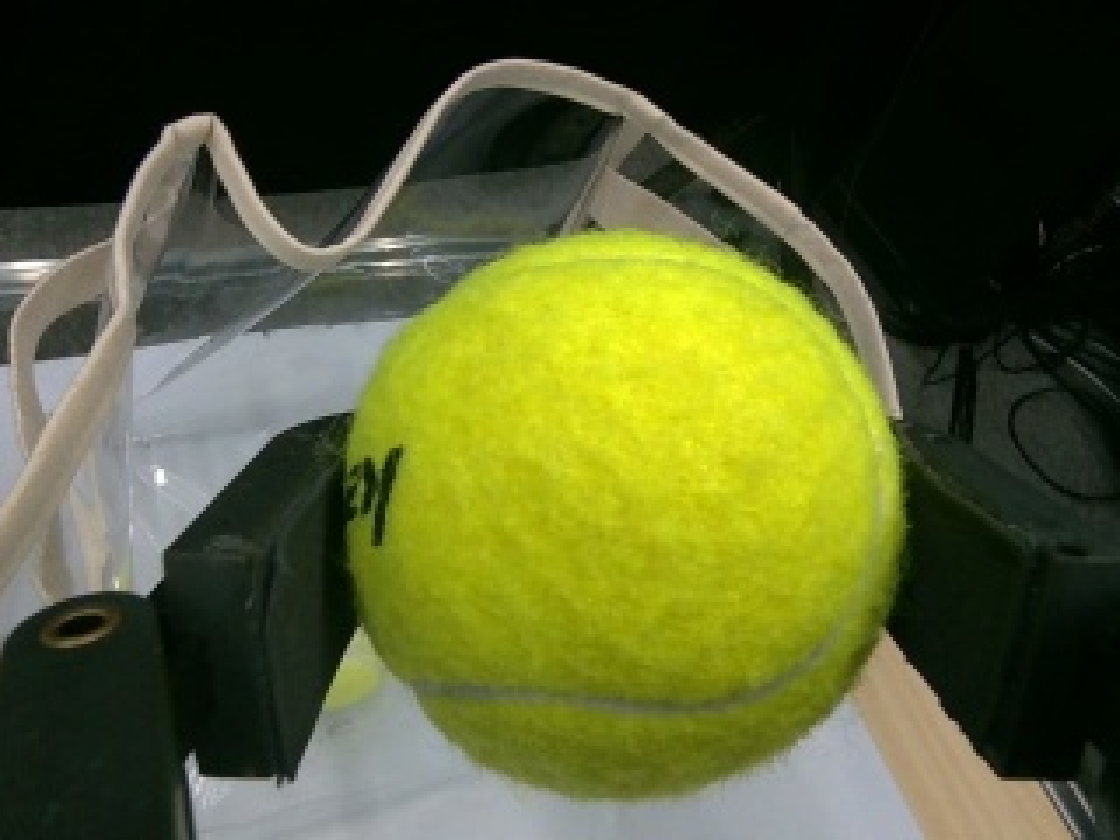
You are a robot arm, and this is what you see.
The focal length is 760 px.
Is the fuzzy yellow-green tennis ball at (621, 512) small enough across to fit a 1 in opening?
No.
Checking: how far is the fuzzy yellow-green tennis ball at (621, 512) from my camera right now (inches)? Leave out the unit.
2.7
